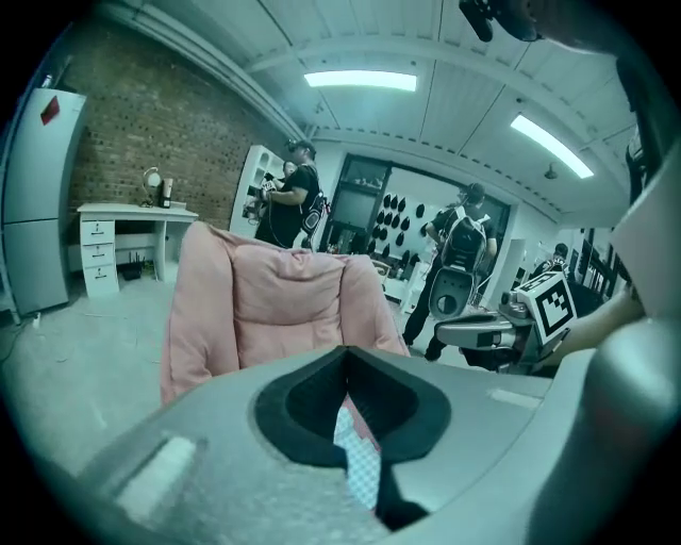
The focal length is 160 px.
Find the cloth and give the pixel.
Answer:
(361, 469)

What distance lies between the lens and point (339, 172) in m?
2.993

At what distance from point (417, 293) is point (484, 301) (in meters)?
1.425

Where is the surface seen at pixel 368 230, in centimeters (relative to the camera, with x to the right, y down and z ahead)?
(50.1, -67.9, 309.4)

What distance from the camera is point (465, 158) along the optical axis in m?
2.063

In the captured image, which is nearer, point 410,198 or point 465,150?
point 465,150

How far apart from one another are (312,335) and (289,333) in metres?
0.076

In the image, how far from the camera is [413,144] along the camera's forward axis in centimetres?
230.7

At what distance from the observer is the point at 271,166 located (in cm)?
235.2

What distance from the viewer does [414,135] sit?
83.77 inches

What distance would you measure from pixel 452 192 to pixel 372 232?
177.4 cm

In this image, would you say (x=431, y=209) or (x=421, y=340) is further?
(x=431, y=209)

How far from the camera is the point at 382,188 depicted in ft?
9.615

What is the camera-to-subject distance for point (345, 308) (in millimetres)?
574

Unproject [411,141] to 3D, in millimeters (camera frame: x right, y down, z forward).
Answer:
(1214, -2215, 2307)

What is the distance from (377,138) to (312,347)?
131.77 inches

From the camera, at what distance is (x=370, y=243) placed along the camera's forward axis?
3.135 m

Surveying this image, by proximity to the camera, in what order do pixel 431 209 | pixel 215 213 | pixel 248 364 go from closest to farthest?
pixel 248 364 → pixel 215 213 → pixel 431 209
